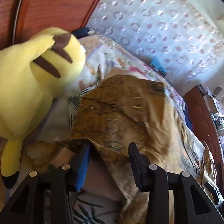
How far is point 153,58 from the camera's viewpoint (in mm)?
1628

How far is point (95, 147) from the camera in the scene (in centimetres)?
11.9

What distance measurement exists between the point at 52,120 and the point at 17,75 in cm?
22.4

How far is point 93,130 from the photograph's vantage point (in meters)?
0.140

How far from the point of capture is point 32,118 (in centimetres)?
19.4

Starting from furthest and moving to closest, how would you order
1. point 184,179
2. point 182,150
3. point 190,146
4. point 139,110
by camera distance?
point 190,146 > point 182,150 > point 139,110 > point 184,179

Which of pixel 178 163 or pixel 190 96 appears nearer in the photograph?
pixel 178 163

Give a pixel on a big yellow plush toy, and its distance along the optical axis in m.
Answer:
(25, 87), 0.159 m

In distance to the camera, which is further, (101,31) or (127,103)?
(101,31)

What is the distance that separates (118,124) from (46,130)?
0.280 metres

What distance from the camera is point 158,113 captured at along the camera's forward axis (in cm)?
17.5

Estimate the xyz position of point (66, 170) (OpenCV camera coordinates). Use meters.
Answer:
(-0.032, 0.041, 0.068)

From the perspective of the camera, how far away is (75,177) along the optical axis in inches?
2.55

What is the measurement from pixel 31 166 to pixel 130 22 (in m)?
1.906

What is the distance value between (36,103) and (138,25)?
178.0 centimetres

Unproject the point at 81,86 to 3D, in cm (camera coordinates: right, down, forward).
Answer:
(-13.6, -11.7, 48.9)

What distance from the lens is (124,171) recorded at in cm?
11.3

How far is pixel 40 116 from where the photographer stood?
0.797ft
